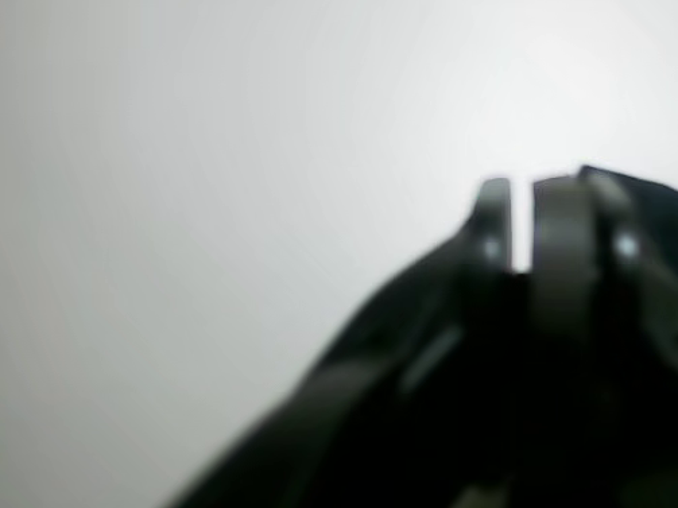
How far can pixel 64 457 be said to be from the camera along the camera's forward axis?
0.161 meters

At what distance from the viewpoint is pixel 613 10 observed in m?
0.182

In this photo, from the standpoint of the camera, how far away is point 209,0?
20.0 cm

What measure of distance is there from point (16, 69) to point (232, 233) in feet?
0.224

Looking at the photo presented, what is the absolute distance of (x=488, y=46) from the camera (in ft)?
0.601

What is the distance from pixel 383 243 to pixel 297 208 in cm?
2.1

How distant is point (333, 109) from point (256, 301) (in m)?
0.050

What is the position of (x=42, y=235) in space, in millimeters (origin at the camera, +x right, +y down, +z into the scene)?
(-61, -4, 181)

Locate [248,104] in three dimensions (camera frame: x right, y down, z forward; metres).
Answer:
(-0.020, -0.035, 0.187)

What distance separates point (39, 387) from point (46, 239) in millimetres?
33

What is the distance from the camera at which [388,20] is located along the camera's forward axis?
19.0 cm

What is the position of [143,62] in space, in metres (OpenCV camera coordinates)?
(-0.044, -0.045, 0.195)

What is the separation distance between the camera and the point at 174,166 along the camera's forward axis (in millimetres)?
183

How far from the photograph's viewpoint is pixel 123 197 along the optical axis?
18.2cm

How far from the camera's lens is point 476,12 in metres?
0.188

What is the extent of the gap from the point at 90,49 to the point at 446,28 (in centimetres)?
8.5

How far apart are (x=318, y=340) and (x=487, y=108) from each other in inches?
2.69

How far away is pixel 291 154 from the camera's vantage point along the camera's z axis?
18.0cm
